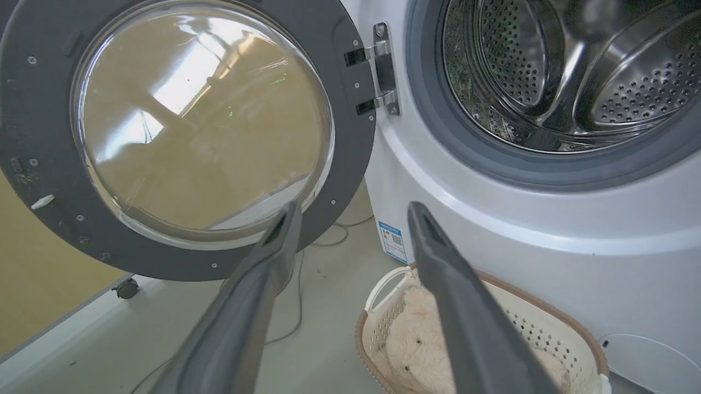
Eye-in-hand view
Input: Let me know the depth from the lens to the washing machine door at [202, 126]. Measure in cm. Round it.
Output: It's roughly 32cm from the lens.
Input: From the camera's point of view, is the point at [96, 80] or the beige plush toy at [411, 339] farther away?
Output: The beige plush toy at [411, 339], I'd say.
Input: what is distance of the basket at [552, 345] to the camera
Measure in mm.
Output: Around 384mm.
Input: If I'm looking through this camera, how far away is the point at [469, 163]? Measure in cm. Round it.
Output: 41cm or so.
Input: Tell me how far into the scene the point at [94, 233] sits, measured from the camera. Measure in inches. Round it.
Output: I'd estimate 13in.
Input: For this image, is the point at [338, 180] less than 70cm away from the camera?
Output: yes
